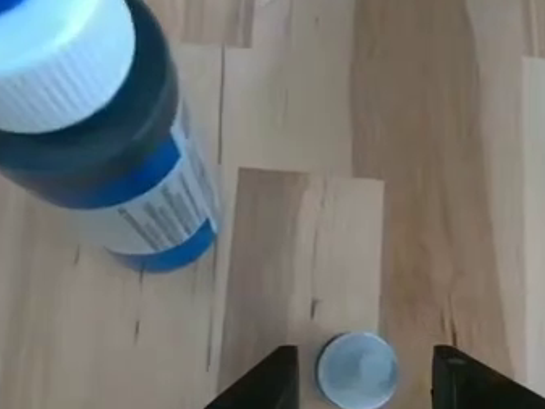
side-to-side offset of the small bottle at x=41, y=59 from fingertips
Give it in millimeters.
For the small bottle at x=41, y=59: 41 millimeters left.
